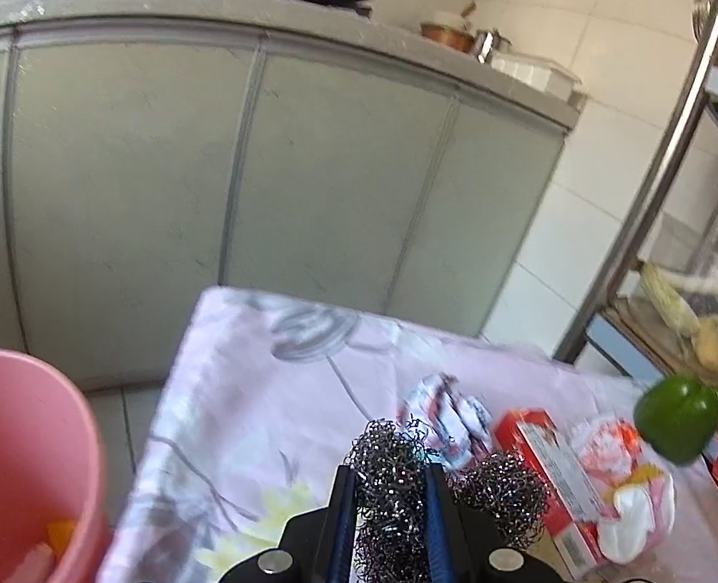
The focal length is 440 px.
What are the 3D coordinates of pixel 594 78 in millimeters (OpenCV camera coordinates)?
(567, -568, 909)

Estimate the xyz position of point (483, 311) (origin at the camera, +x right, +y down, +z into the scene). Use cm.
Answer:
(35.4, 5.3, 123.4)

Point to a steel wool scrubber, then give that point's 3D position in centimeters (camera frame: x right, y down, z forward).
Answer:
(395,526), at (1.0, 6.7, 11.3)

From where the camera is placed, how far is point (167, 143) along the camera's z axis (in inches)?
24.71

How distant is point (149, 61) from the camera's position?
1.775ft

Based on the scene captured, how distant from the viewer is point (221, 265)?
0.789 metres

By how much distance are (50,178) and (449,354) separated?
63.6 cm

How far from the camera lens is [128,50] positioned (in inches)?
20.31

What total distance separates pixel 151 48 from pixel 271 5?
18.5 cm

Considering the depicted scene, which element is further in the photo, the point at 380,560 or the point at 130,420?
the point at 130,420

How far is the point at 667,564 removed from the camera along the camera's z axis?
0.741 ft

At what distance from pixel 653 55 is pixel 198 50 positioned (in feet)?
3.120

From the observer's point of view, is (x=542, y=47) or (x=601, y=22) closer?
(x=601, y=22)

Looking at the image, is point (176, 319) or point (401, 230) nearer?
point (176, 319)

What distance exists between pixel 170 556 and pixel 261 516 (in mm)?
57

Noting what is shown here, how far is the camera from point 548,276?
107.5cm

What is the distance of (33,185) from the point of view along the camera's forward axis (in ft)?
1.770

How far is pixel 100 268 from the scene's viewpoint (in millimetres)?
672

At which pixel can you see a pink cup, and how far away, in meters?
[630, 519], 0.202 meters

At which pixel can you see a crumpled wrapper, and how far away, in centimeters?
(448, 411), 25.7 centimeters

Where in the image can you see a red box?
(546,469)
